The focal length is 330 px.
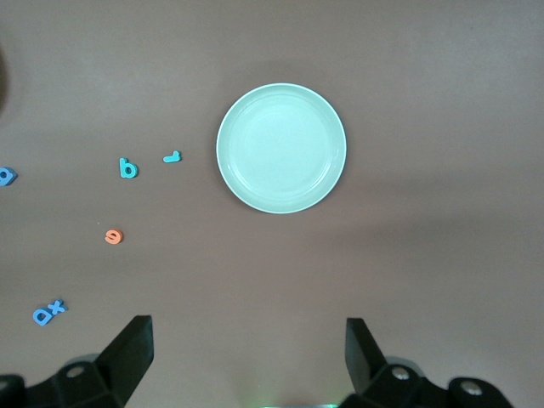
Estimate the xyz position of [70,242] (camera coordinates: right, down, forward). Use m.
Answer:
(-0.354, 0.065, 0.565)

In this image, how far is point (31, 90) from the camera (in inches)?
19.81

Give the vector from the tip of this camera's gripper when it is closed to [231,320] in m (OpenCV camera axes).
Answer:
(-0.067, 0.150, 0.438)

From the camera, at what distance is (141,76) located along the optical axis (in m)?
0.498

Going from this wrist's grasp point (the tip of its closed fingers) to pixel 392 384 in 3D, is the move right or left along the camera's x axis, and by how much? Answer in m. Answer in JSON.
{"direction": "right", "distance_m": 0.047}

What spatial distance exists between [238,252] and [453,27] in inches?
18.96

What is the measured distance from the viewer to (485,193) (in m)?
0.541

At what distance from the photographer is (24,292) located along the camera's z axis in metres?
0.590

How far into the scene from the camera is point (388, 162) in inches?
20.85

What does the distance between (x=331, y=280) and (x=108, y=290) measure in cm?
40.1

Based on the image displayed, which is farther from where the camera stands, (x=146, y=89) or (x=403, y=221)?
(x=403, y=221)

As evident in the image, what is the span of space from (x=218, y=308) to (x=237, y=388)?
0.580 feet

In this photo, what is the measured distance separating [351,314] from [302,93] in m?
0.392

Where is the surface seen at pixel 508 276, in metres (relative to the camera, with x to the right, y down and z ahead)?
(0.415, 0.126, 0.577)

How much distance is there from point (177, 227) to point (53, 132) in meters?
0.246

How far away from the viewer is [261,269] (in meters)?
0.577

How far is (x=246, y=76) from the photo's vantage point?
0.498 meters

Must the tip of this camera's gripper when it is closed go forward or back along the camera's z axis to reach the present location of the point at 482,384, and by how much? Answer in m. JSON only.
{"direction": "back", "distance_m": 0.068}

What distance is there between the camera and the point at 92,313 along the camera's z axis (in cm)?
60.0

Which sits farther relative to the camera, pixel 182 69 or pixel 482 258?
pixel 482 258

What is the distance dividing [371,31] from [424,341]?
545 mm

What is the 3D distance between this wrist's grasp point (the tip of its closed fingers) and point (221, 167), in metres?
0.371

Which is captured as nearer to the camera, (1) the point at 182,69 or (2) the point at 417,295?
(1) the point at 182,69

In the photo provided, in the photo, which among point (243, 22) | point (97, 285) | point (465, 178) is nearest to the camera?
point (243, 22)

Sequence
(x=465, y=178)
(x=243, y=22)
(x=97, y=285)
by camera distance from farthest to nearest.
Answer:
(x=97, y=285) > (x=465, y=178) > (x=243, y=22)

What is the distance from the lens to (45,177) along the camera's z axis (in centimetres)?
53.7

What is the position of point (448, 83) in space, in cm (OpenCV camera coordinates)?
(26.7, -18.6, 49.9)
